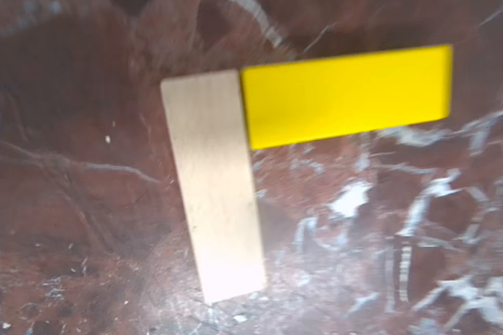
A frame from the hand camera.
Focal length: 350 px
The width of the pale tan wooden bar seen at <217, 185> is 3.0cm.
Lengthwise, the pale tan wooden bar seen at <217, 185> comes in at around 8.9cm.
Looking through the camera, the bright yellow rectangular bar seen at <347, 97> is about 14.5cm away.
